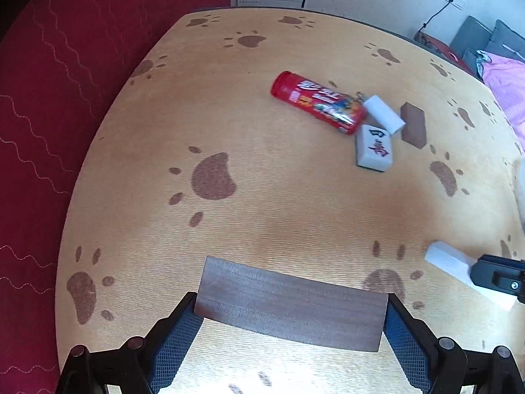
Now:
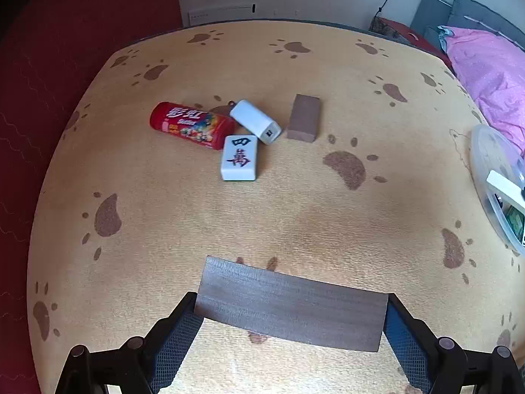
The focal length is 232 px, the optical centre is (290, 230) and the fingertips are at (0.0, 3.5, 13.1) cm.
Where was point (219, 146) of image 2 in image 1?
[353, 131]
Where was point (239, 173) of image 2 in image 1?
[378, 162]
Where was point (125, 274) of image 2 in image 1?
[241, 248]
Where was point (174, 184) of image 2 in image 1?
[304, 157]
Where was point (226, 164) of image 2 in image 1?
[368, 151]
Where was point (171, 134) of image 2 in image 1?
[298, 106]
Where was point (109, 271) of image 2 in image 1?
[216, 241]
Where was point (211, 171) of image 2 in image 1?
[344, 153]
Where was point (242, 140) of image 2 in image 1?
[378, 132]
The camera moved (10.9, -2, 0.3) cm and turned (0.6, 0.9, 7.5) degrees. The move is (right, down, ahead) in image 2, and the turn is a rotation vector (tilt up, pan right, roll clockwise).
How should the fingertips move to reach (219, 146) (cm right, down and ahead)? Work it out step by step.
Match in image 1: (353, 131)
Lens distortion: too large to triangulate
Estimated depth ≈ 19.4 cm
Right of the camera ≈ -6.4 cm
Down from the camera ≈ -7.6 cm
Offset = (right, down, depth) − fingertips = (-6.4, -7.6, 19.4) − (0.0, 3.5, 13.1) = (-6.4, -11.1, 6.3) cm
Would closing now pinch that exact spot? no
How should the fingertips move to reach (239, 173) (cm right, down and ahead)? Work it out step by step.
Match in image 1: (378, 162)
Lens distortion: too large to triangulate
Estimated depth ≈ 18.5 cm
Right of the camera ≈ -4.2 cm
Down from the camera ≈ -4.7 cm
Offset = (right, down, depth) − fingertips = (-4.2, -4.7, 18.5) − (0.0, 3.5, 13.1) = (-4.2, -8.2, 5.4) cm
Would closing now pinch that exact spot? no
